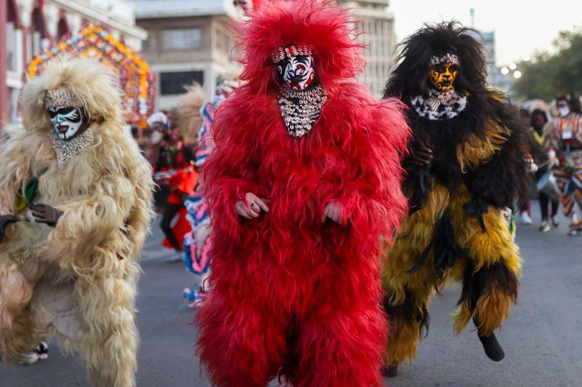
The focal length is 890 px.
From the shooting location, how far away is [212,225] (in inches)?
181

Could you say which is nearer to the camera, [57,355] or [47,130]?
[47,130]

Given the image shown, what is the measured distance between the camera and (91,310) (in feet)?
17.4

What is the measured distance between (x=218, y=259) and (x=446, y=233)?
1.60 metres

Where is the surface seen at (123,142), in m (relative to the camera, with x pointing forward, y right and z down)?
(5.59, -1.05, -0.32)

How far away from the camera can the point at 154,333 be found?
25.0 ft

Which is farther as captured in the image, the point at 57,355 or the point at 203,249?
the point at 203,249

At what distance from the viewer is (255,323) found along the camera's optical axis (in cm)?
435

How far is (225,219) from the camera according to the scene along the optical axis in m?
4.41

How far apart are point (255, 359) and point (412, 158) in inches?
69.2

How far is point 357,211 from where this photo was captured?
4327 millimetres

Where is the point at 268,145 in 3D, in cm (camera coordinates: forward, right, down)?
(442, -11, -24)

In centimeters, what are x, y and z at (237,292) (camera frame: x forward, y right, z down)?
(442, -27, 49)

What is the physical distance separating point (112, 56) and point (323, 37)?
45.6ft

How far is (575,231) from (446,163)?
981 centimetres

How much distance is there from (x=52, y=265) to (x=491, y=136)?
282 cm

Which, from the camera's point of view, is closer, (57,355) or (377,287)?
(377,287)

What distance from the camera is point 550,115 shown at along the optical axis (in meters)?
16.9

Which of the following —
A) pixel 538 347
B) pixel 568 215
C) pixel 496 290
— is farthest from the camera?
pixel 568 215

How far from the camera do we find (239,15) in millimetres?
5119

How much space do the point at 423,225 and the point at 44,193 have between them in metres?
2.35

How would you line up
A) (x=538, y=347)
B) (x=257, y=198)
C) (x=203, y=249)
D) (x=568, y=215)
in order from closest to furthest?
1. (x=257, y=198)
2. (x=538, y=347)
3. (x=203, y=249)
4. (x=568, y=215)

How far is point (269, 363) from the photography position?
4425 mm
